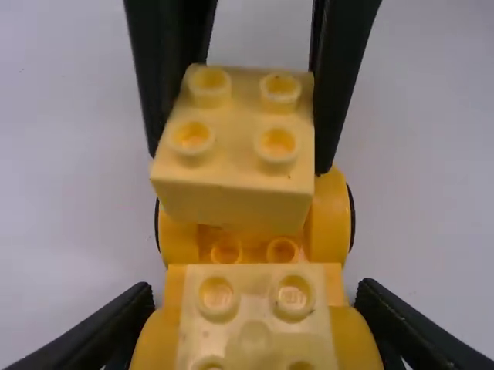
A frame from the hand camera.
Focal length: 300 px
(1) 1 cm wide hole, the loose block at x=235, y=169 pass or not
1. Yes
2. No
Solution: 2. No
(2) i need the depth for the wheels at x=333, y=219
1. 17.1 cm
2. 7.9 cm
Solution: 2. 7.9 cm
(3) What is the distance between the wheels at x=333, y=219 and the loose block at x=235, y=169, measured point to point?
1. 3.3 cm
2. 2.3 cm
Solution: 1. 3.3 cm
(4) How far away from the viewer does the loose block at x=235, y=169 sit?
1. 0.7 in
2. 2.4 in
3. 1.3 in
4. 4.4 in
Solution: 2. 2.4 in
